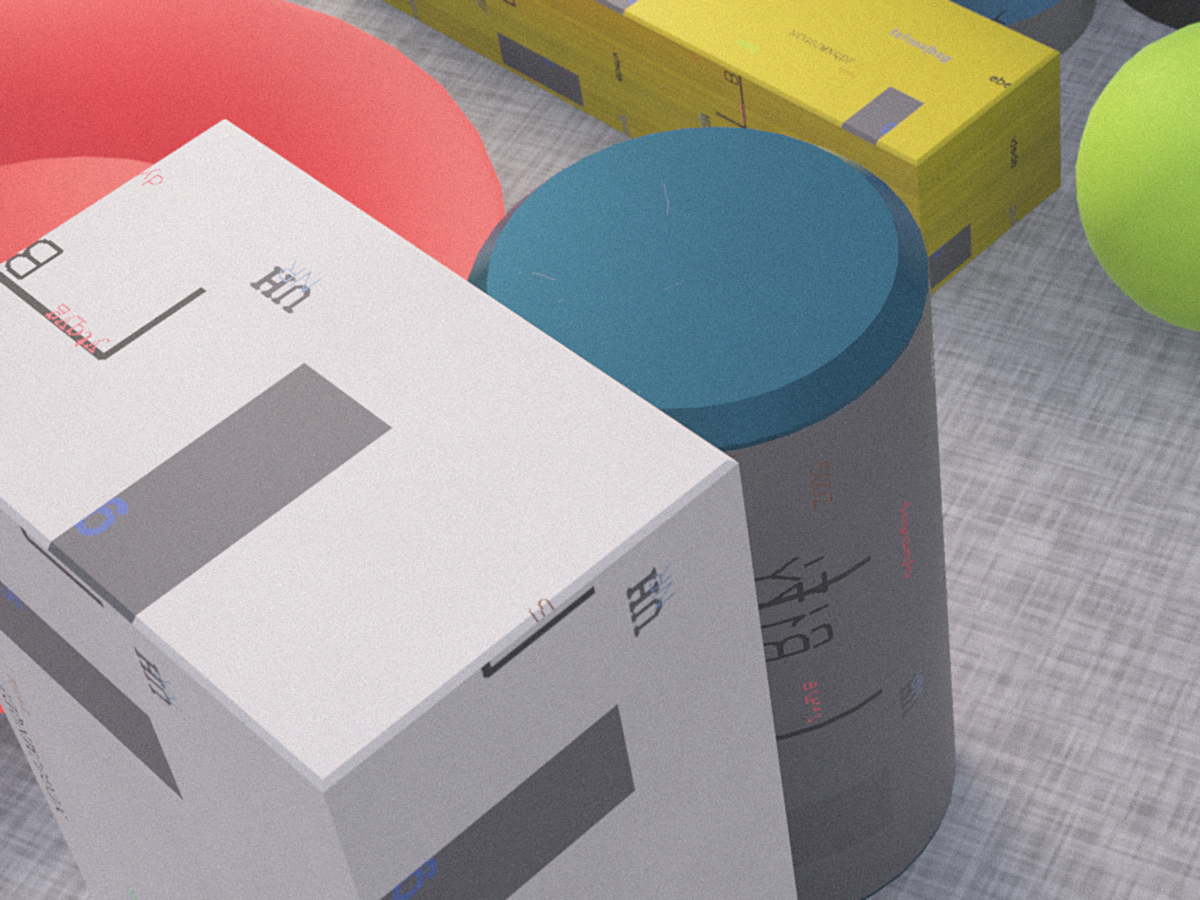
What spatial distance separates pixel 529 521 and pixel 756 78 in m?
0.255

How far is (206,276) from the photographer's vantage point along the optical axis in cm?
32.9

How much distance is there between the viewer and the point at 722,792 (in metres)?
0.330

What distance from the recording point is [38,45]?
2.006 feet

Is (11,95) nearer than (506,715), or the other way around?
(506,715)

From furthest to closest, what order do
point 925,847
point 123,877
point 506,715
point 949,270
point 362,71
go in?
1. point 362,71
2. point 949,270
3. point 925,847
4. point 123,877
5. point 506,715

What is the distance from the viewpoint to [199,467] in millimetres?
306

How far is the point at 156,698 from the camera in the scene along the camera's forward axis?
30.3 centimetres

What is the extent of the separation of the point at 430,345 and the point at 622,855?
0.066m

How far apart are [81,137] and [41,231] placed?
3.0 centimetres

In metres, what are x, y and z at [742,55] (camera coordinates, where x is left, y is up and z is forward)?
(-0.029, 0.080, 0.537)

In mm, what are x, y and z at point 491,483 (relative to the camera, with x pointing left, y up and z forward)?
(12, -4, 298)

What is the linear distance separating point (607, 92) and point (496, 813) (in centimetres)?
30.4

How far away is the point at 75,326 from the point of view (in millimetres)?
326

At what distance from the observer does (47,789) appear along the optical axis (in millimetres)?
387

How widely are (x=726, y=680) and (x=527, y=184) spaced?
273 millimetres

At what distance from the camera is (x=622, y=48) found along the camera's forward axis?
22.10 inches

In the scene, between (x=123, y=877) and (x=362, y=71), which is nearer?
(x=123, y=877)

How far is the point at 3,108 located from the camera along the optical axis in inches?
23.78

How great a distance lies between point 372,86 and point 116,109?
62 millimetres

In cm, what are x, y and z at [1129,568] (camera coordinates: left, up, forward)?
(-9.6, -2.2, 48.0)

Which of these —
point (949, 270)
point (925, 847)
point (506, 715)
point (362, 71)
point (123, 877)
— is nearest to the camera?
point (506, 715)

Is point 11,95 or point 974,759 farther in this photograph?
point 11,95
